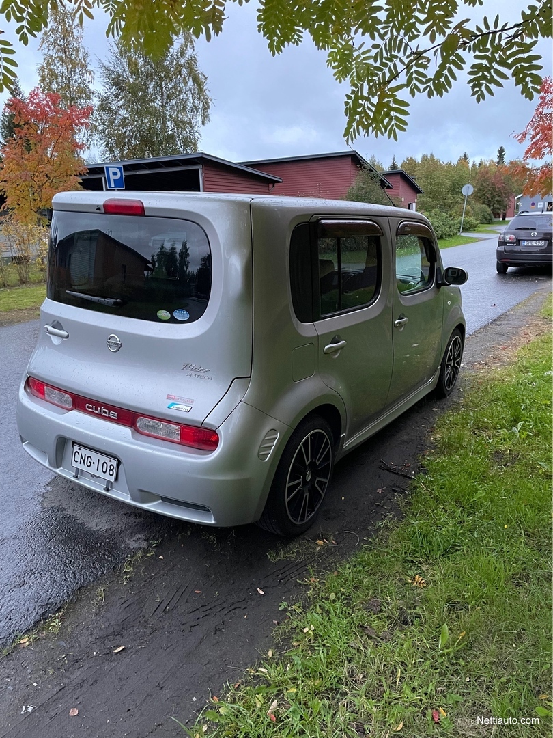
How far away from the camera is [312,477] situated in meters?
2.96

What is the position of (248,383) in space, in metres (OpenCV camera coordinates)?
(-0.13, 0.07, 2.37)

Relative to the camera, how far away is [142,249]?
98.7 inches

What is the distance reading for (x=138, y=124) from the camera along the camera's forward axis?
1188 inches

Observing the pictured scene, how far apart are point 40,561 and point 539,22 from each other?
3374 millimetres

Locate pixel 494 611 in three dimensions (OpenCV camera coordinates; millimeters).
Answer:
(996, 1105, 2273)

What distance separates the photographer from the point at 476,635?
2.17 metres

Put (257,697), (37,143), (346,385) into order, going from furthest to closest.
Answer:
(37,143) → (346,385) → (257,697)

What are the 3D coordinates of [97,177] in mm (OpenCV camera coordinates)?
(-7861, -8400, 21844)

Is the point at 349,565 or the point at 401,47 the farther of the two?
the point at 349,565

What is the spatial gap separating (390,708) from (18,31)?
2.78 meters

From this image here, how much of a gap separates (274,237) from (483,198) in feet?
221

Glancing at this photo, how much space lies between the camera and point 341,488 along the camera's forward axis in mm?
3518

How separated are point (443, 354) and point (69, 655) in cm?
389

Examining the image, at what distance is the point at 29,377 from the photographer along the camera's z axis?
9.98 ft

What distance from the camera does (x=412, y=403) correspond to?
4336mm

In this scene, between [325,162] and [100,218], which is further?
[325,162]

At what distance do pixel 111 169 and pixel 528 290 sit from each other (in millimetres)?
9717

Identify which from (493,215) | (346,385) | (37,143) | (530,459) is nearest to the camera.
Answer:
(346,385)

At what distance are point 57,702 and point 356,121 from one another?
8.90 ft

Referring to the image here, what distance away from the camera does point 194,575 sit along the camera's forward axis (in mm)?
2656

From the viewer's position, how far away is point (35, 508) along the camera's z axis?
326 centimetres

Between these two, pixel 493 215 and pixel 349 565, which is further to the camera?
pixel 493 215
